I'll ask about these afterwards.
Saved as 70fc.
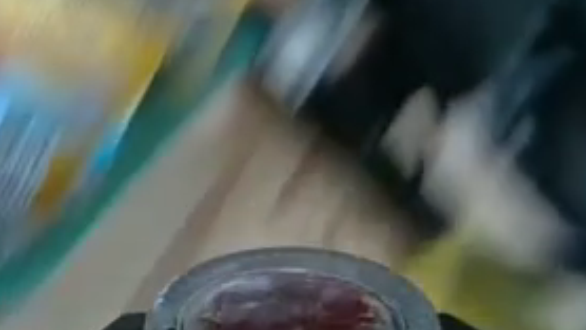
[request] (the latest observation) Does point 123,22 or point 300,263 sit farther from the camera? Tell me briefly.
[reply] point 123,22
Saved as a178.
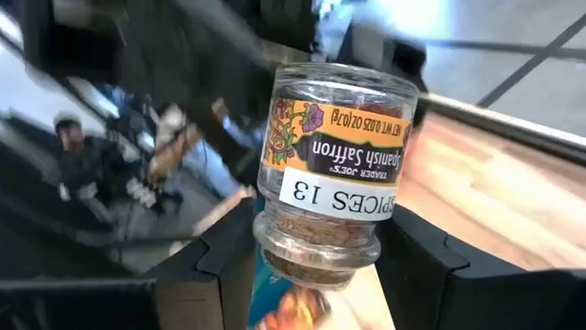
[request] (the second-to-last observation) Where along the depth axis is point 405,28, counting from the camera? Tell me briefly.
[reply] Depth: 18.9 in.
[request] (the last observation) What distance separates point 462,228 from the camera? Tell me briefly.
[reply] About 16.6 in from the camera.
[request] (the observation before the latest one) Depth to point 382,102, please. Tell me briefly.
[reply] Around 20.6 in.
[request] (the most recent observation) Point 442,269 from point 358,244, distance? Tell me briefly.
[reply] It comes to 0.9 in.
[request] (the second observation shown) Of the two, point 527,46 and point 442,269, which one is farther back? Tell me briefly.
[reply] I think point 527,46.
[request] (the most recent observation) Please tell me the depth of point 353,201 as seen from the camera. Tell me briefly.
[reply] I'd estimate 3.2 in.
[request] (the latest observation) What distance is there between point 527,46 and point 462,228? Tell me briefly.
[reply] Around 73.8 in, point to point.
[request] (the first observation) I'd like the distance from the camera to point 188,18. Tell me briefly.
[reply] 15.0 in.
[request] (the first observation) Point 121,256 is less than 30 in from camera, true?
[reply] yes
